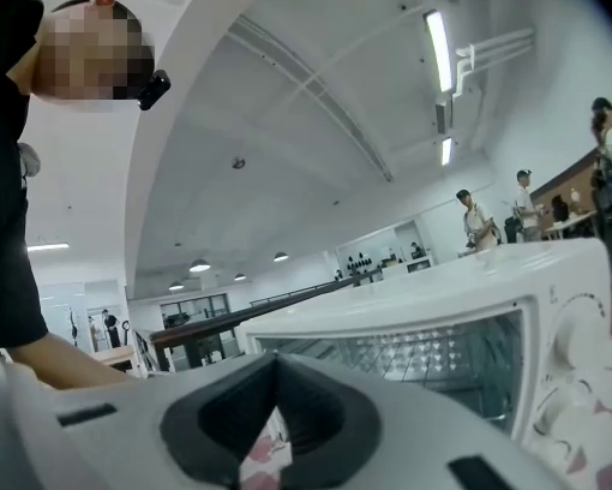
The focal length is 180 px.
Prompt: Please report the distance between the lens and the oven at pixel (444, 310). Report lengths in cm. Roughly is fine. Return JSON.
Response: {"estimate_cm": 12}

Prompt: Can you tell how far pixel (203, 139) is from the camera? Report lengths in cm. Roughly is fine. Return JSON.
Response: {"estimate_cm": 238}

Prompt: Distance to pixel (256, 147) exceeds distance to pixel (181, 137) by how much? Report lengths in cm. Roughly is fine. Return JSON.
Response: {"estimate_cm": 78}

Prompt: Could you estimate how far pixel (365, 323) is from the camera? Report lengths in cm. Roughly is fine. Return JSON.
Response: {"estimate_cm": 16}

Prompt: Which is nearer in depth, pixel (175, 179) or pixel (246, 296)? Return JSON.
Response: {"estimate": "pixel (175, 179)"}

